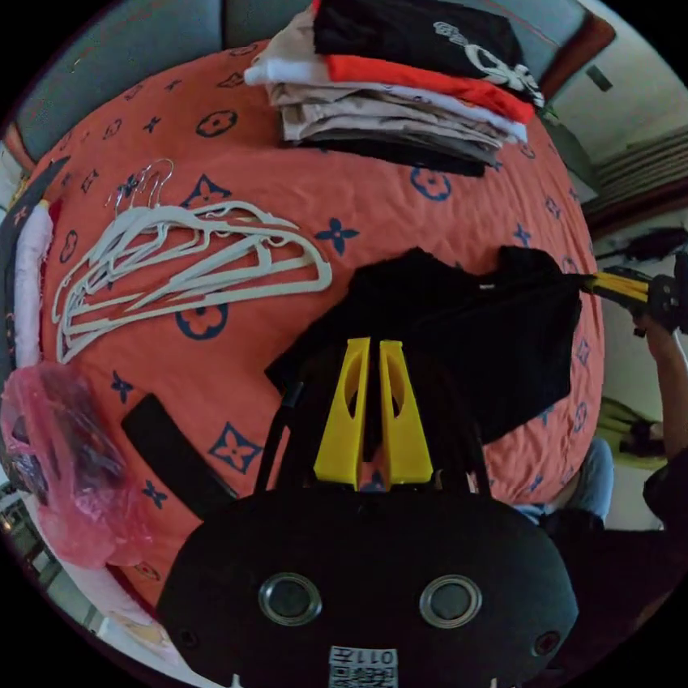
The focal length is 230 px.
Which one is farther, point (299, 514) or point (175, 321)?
point (175, 321)

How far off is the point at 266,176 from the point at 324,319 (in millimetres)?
198

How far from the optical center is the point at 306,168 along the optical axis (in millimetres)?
239

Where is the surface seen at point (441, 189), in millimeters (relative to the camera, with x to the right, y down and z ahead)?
(140, -229, 271)

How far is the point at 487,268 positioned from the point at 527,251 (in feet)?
0.300

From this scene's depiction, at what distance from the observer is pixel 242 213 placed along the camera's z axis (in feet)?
0.738

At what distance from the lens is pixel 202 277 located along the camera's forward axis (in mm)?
221

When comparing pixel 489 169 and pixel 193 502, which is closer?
pixel 193 502

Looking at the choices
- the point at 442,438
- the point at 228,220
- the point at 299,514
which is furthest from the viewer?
the point at 228,220

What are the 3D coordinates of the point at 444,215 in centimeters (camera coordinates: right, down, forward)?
(14.0, -18.2, 27.2)

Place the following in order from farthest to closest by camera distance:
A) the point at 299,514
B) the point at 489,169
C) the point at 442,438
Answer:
the point at 489,169
the point at 442,438
the point at 299,514

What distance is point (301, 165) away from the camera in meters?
0.237

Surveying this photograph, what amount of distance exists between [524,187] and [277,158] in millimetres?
453

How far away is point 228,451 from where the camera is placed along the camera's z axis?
23.2 cm

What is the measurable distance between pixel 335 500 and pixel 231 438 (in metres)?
0.231

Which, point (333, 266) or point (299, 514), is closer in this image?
point (299, 514)

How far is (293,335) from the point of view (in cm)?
24.1

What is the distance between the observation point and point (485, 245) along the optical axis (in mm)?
280

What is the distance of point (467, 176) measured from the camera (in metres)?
0.277

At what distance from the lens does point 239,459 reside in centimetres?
23.4

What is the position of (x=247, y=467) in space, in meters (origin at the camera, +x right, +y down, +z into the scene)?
(-0.116, 0.144, 0.235)

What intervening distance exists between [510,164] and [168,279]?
0.612 meters

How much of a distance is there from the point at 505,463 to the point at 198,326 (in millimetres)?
480
